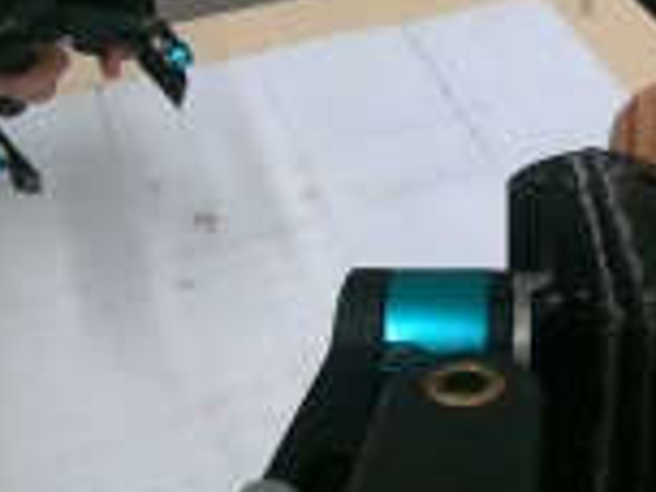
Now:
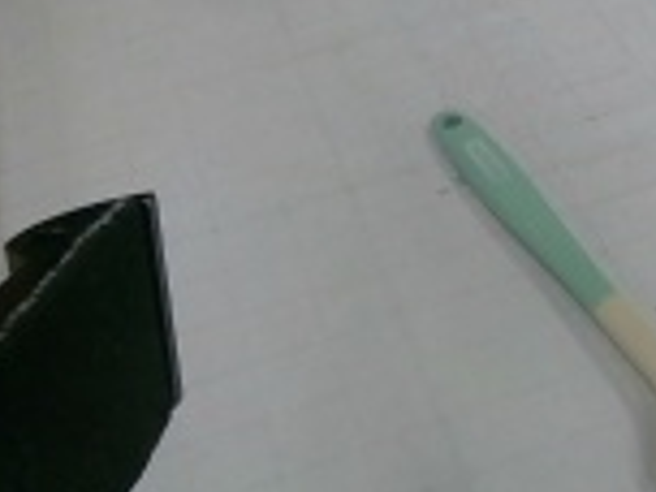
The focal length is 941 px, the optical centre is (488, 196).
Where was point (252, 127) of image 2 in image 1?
[142, 487]
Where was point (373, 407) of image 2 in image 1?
out of view
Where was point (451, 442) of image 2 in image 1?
out of view
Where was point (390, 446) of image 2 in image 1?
out of view
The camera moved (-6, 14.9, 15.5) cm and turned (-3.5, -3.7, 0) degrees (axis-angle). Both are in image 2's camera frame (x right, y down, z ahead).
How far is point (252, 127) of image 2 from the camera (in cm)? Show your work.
Same point in image 1: (142, 487)
Lens distortion: small
Without the rotation = (142, 487) rotated by (3.5, 3.7, 0) degrees = (215, 420)
Disparity in y = 420 - 127 = 293 px
Pixels from centre = 420 - 196 = 224 px
Depth = (focal length · move down - pixels from centre · move ahead) / disparity = (941 · 14.9 - 224 · 15.5) / 293 = (14020.9 - 3472) / 293 = 10548.9 / 293 = 36.0 cm
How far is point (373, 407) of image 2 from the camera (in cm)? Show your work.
Same point in image 1: out of view, so can't triangulate
Estimated depth ≈ 27.4 cm
